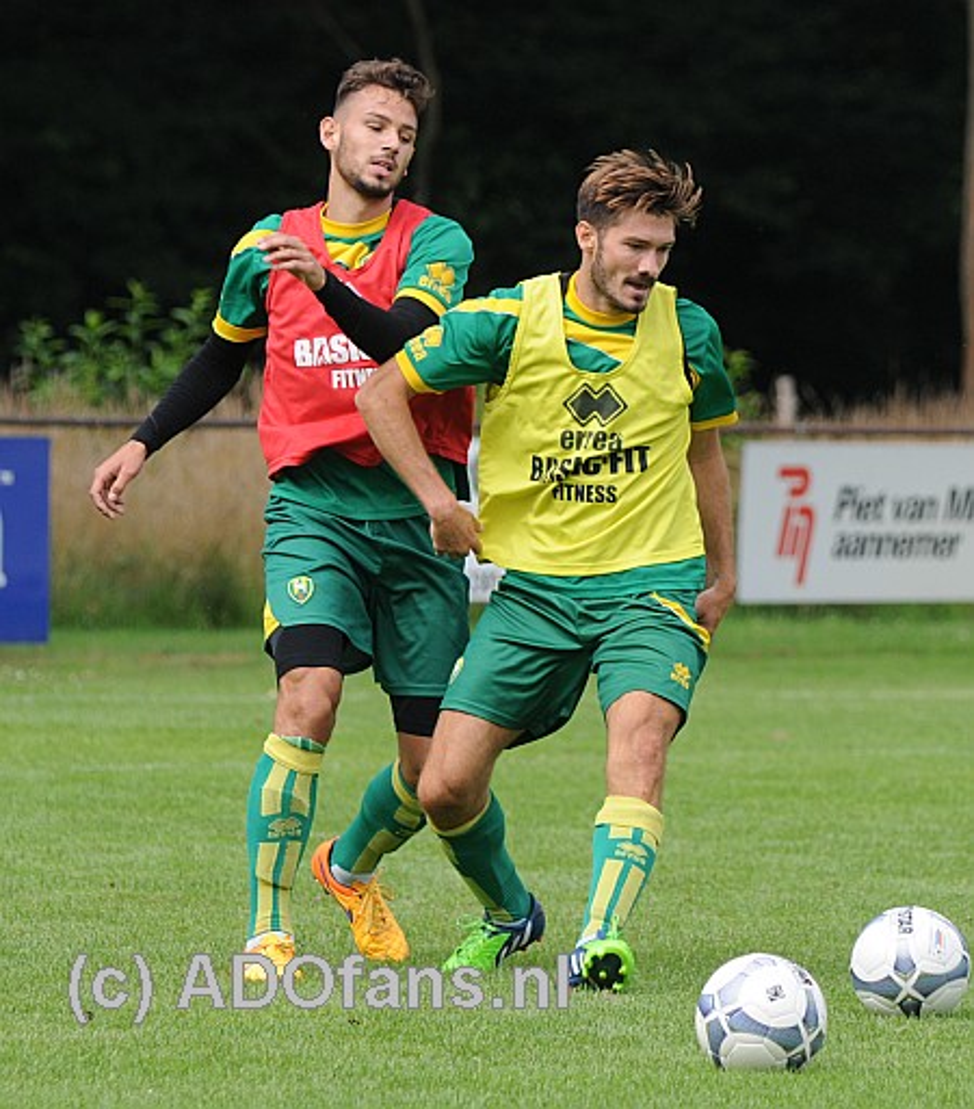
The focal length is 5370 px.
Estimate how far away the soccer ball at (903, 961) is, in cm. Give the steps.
Endpoints: (848, 962), (970, 961)
Real size: about 29.2 cm
Apparent size = sqrt((970 - 848)^2 + (962 - 961)^2) = 122 px
Distance from the camera = focal length * real size / apparent size = 5370 * 29.2 / 122 = 1285.3 cm
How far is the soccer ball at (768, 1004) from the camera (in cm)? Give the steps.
Endpoints: (695, 1011), (827, 1011)
Real size: about 28.4 cm
Apparent size = 827 - 695 = 132 px
Distance from the camera = focal length * real size / apparent size = 5370 * 28.4 / 132 = 1155.4 cm
